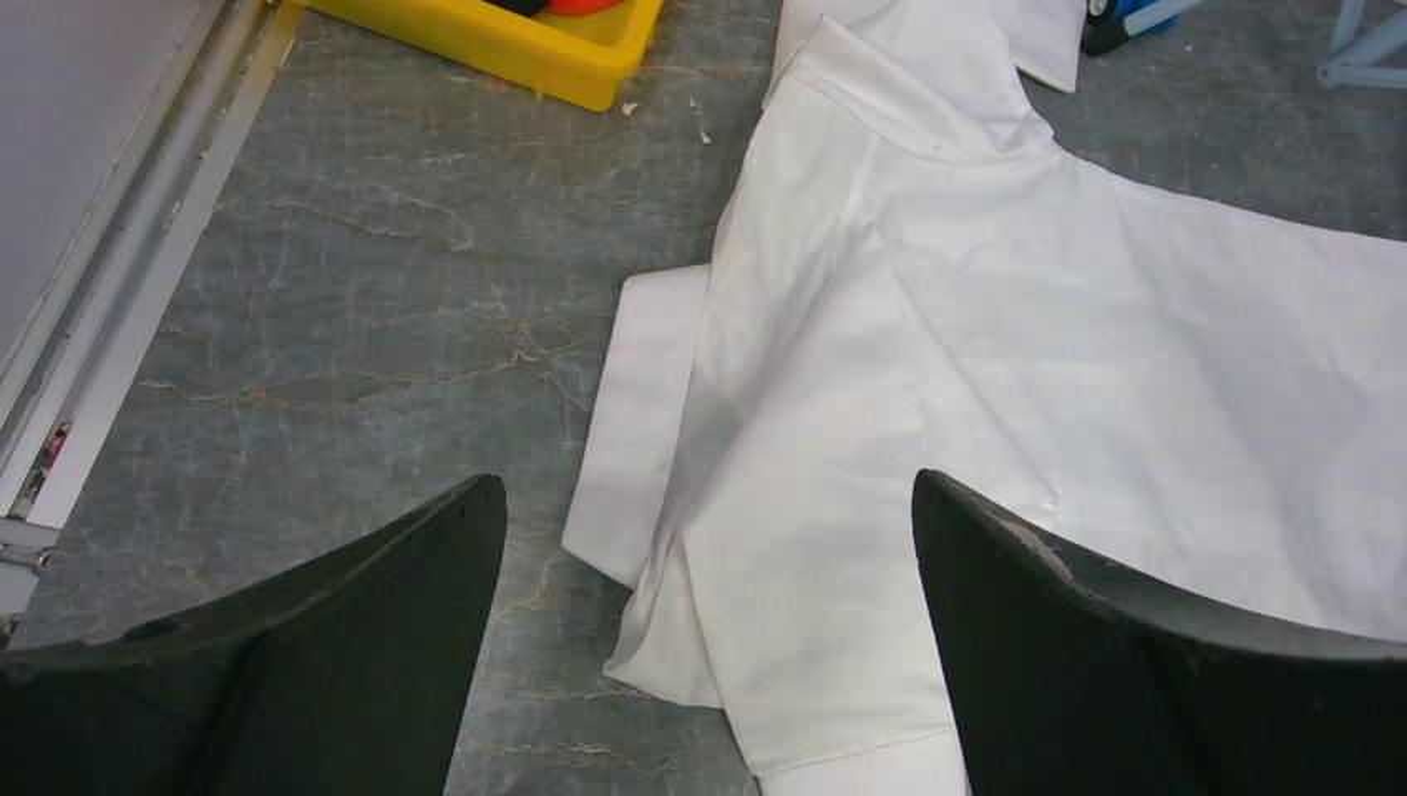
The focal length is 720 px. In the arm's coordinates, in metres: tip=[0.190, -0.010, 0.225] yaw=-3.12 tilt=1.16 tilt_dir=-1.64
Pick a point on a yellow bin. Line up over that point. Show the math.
Yellow bin: at (569, 57)
Spot straight below the gripper: (628, 550)
Error right in the picture ≈ -0.038 m
Error up in the picture ≈ 0.233 m
Picture right, in the arm's axes = (cos(yaw), sin(yaw)) = (cos(-3.12), sin(-3.12)) = (-1.000, -0.022)
Picture up, in the arm's axes = (-sin(yaw), cos(yaw)) = (0.022, -1.000)
Move = error right × picture right + error up × picture up = -0.038 × (-1.000, -0.022) + 0.233 × (0.022, -1.000) = (0.043, -0.232) m
New position = tip + move = (0.190, -0.010) + (0.043, -0.232) = (0.233, -0.242) m
Length of the move = √(0.043² + (-0.232)²) = 0.236 m
Lined up already (within 0.02 m)? 0.236 ≥ 0.02, so no
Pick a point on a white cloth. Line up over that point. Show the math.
White cloth: at (1037, 327)
Spot straight below the gripper: (628, 550)
Error right in the picture ≈ 0.245 m
Error up in the picture ≈ 0.134 m
Picture right, in the arm's axes = (cos(yaw), sin(yaw)) = (cos(-3.12), sin(-3.12)) = (-1.000, -0.022)
Picture up, in the arm's axes = (-sin(yaw), cos(yaw)) = (0.022, -1.000)
Move = error right × picture right + error up × picture up = 0.245 × (-1.000, -0.022) + 0.134 × (0.022, -1.000) = (-0.242, -0.139) m
New position = tip + move = (0.190, -0.010) + (-0.242, -0.139) = (-0.052, -0.149) m
Length of the move = √((-0.242)² + (-0.139)²) = 0.279 m
Lined up already (within 0.02 m)? 0.279 ≥ 0.02, so no
